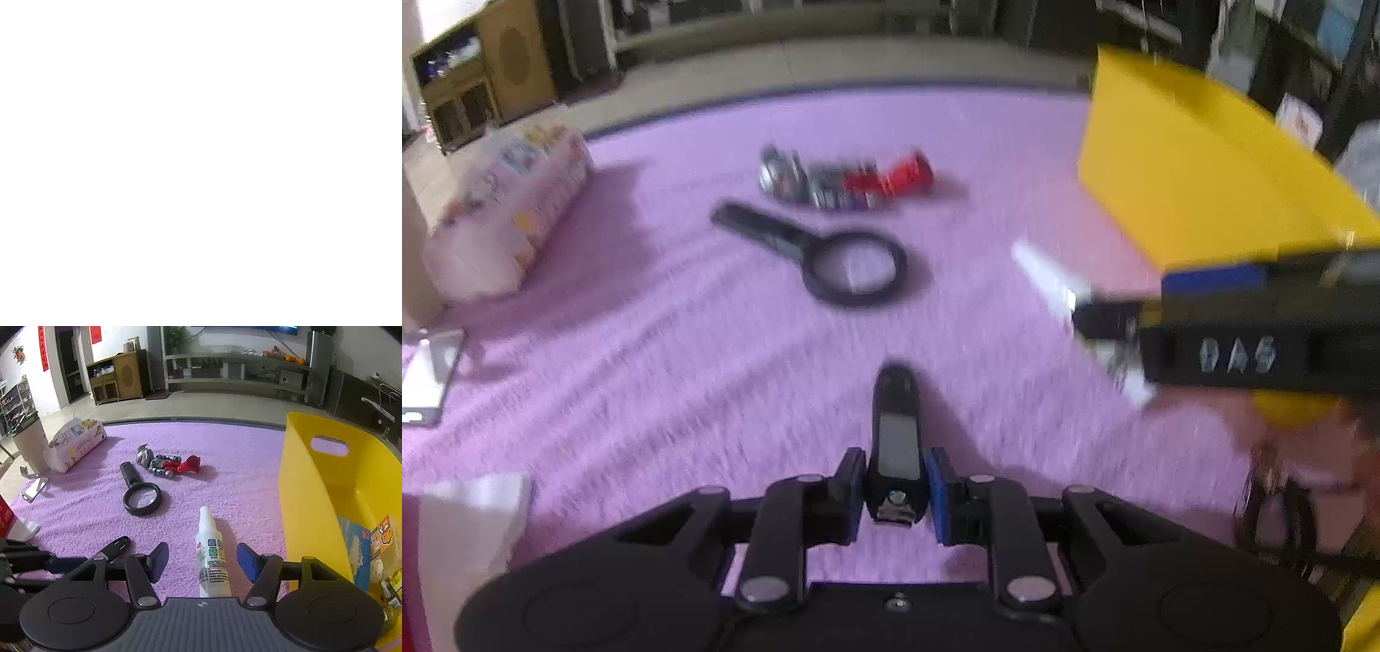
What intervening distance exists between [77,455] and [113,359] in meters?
2.15

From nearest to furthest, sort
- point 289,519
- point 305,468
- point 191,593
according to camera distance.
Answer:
point 305,468 < point 191,593 < point 289,519

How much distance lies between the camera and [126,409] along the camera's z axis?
172.6 centimetres

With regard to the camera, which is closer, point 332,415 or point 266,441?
point 266,441

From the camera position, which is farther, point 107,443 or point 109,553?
point 107,443

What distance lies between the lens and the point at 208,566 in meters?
0.17

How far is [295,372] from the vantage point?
5.142ft

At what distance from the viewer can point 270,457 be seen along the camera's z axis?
342mm

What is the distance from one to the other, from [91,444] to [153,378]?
2.10 m

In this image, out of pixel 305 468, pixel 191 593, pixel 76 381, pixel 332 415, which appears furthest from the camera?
pixel 76 381

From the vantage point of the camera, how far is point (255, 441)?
0.38 meters

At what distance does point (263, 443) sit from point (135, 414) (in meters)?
1.65

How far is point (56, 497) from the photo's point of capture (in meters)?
0.28

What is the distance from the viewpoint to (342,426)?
0.22 meters

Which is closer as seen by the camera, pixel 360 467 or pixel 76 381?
pixel 360 467

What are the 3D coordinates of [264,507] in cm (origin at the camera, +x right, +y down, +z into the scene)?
(8.7, 0.8, 25.8)

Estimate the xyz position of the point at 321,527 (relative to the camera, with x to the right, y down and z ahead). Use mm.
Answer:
(87, 19, 118)

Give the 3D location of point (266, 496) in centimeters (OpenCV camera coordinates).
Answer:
(9.6, -0.8, 27.3)

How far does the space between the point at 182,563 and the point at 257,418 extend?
1.52 meters

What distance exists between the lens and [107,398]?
197.9cm

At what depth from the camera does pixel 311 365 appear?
4.636 ft

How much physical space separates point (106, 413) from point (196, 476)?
207.6 centimetres

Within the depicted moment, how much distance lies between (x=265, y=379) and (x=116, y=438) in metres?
2.13
